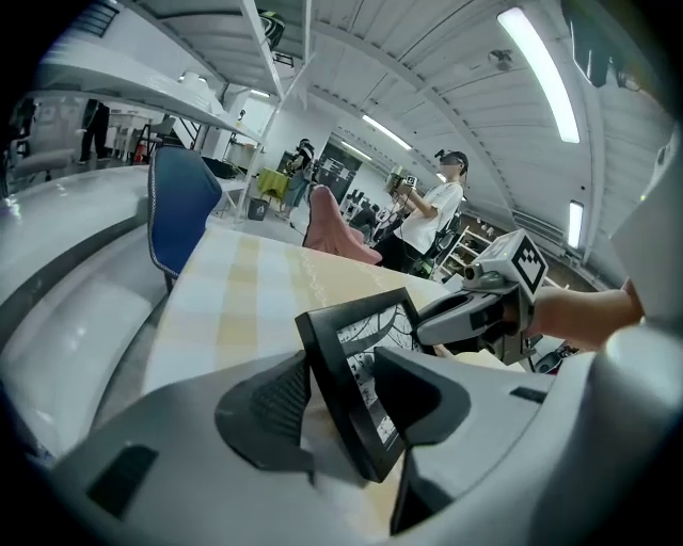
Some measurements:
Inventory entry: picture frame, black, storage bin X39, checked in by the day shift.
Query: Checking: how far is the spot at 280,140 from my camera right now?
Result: 3.84m.
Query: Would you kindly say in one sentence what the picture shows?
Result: The picture shows two grippers handling a black-framed picture over a checked tablecloth in a large indoor workspace, with people and chairs in the background.
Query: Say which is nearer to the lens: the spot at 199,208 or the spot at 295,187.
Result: The spot at 199,208.
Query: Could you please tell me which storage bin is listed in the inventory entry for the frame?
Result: Storage bin X39
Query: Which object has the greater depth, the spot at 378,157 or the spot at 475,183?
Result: The spot at 378,157.
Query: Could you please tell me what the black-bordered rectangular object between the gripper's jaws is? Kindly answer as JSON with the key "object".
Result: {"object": "picture frame"}
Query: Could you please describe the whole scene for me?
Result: This is a wide, fisheye view of a workshop-like room with a white ceiling and bright strip lights. In the foreground, gripper jaws are at a black picture frame above a table with a yellow and white checked cloth, and a second gripper with a black-and-white marker is at the frame's right side. Further back are a blue chair, a pink chair and a few people, including one in a white T-shirt and a dark cap.
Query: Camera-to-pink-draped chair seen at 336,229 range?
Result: 1.16m.
